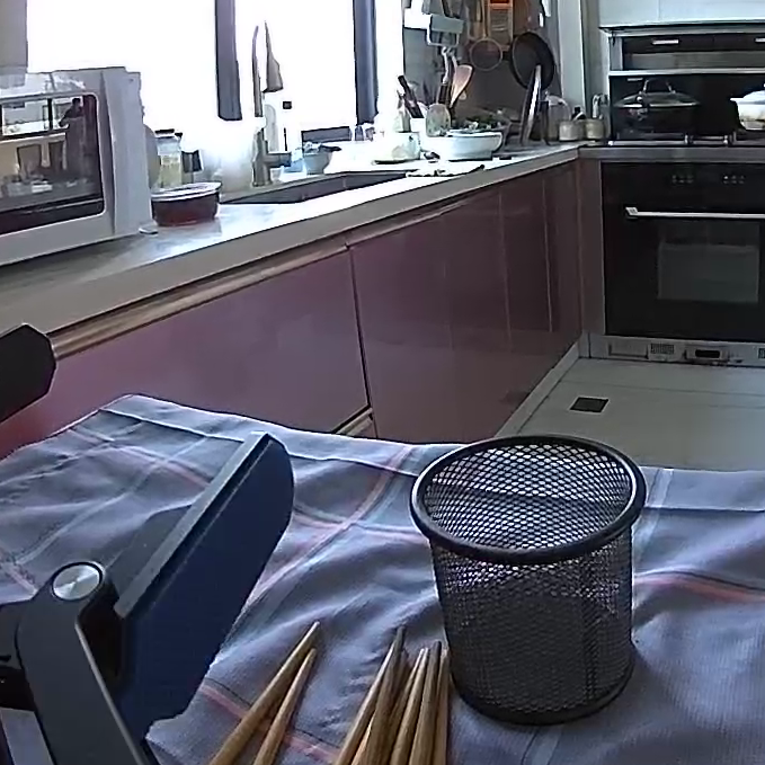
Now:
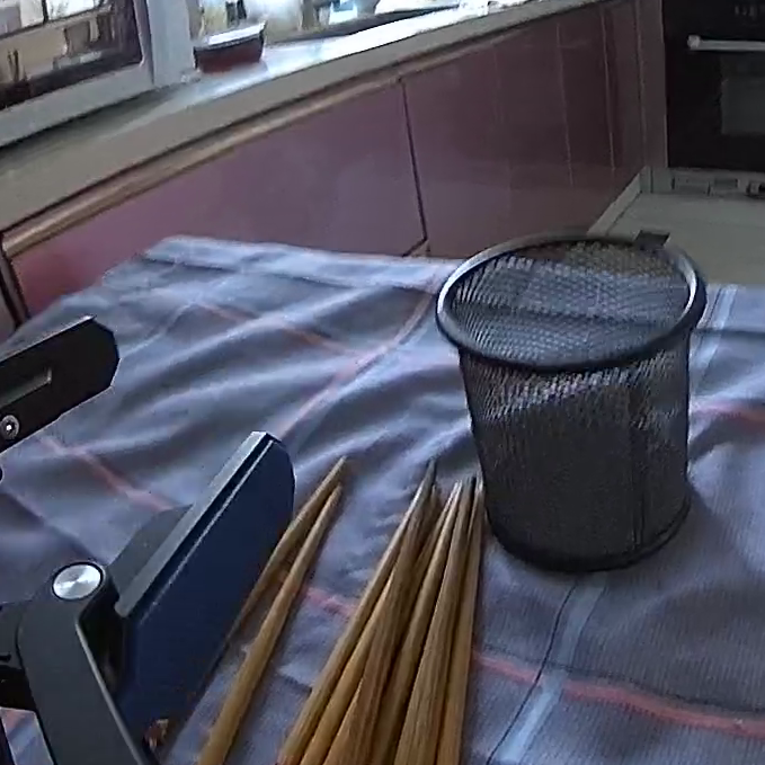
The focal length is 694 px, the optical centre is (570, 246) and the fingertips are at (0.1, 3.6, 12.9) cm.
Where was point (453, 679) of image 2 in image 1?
out of view
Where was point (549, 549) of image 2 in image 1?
[509, 705]
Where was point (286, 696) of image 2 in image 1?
out of view
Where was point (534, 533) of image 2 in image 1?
[496, 692]
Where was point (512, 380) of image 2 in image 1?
[474, 562]
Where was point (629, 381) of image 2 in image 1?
[578, 563]
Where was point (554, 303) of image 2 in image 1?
[510, 493]
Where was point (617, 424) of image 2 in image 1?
[568, 598]
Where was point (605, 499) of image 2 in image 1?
[559, 662]
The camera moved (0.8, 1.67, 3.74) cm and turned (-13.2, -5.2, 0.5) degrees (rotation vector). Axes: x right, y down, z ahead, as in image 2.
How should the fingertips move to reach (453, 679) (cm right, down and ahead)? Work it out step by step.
In image 1: out of view, so can't triangulate
Estimated depth: about 19.0 cm
Right of the camera: about -3.8 cm
Down from the camera: about 14.0 cm
From the fingertips = (right, down, depth) - fingertips = (-3.8, 14.0, 19.0) - (0.1, 3.6, 12.9) = (-3.9, 10.4, 6.1) cm
Between the fingers? no
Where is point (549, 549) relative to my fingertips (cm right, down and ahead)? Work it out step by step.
In image 1: (509, 705)
Lens distortion: too large to triangulate
Estimated depth: about 23.2 cm
Right of the camera: about -0.7 cm
Down from the camera: about 10.9 cm
From the fingertips = (right, down, depth) - fingertips = (-0.7, 10.9, 23.2) - (0.1, 3.6, 12.9) = (-0.8, 7.3, 10.3) cm
Between the fingers? no
